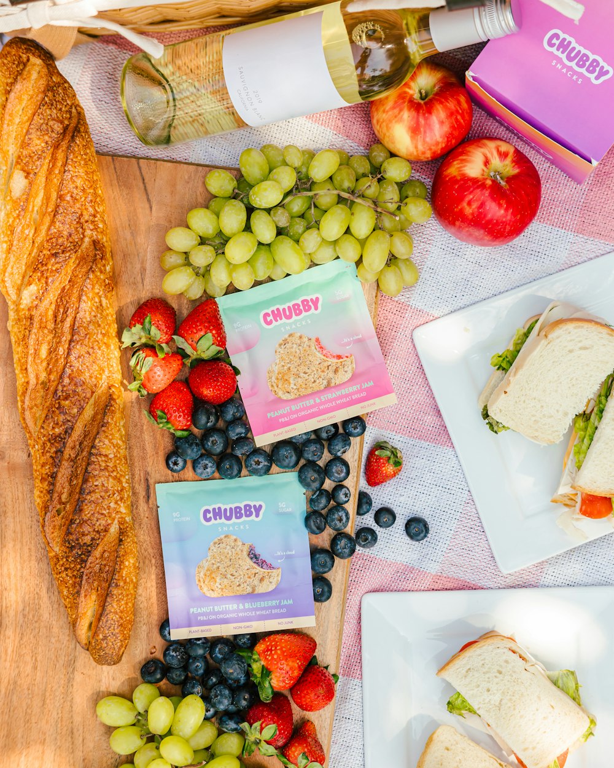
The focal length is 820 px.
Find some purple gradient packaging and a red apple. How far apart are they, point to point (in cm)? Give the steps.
Purple gradient packaging: at (236, 555), depth ≈ 63.6 cm
Red apple: at (485, 192), depth ≈ 59.3 cm
Difference in the image plane ≈ 32.8 cm
Depth difference = 63.6 - 59.3 = 4.3 cm
Distance = √(difference in the image plane² + depth difference²) = √(32.8² + 4.3²) = 33.1 cm
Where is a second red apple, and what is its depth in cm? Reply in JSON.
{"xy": [423, 114], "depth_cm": 59.5}
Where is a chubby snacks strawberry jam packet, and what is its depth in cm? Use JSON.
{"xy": [304, 352], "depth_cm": 63.2}
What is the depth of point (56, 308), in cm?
58.9
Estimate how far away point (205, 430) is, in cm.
63.1
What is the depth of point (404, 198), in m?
0.630
